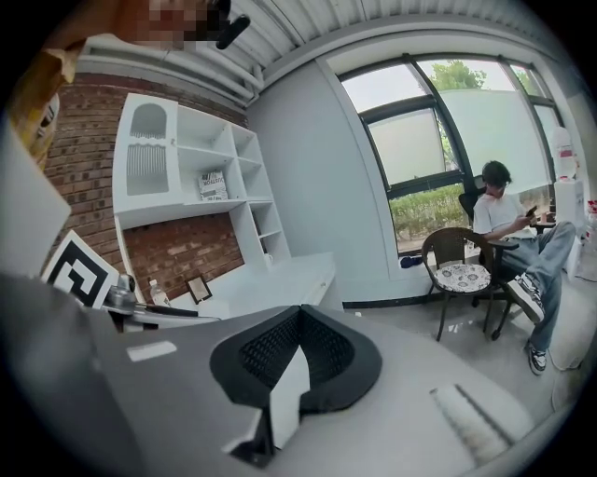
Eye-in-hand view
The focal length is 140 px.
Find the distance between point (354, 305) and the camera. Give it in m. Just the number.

1.287

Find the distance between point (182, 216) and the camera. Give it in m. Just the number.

0.678

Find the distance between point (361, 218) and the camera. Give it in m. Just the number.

1.112

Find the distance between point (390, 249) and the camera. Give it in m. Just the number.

1.050

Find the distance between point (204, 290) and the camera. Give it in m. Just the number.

0.704

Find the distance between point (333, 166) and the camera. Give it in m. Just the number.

1.117

